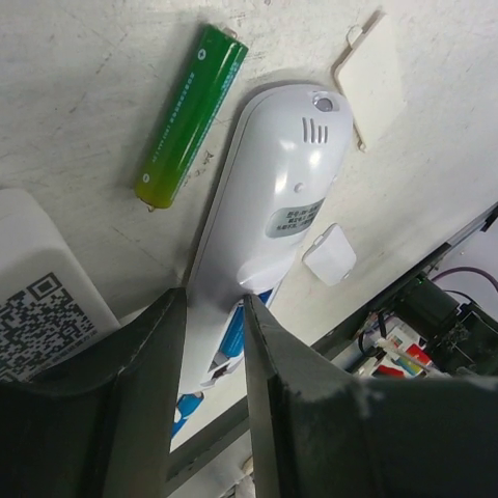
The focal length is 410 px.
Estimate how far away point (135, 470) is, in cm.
7.7
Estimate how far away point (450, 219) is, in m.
0.46
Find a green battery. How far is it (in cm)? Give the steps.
Position in the image: (218, 56)
Edge pixels: (145, 202), (228, 34)
Size in pixels = sqrt((228 - 145)^2 + (202 - 34)^2) = 187 px
Real size ≈ 4.2 cm
Depth = focal length * real size / size in pixels = 410 * 4.2 / 187 = 9.2 cm
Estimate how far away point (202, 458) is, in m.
0.39
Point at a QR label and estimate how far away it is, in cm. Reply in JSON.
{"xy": [31, 331], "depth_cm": 8.3}
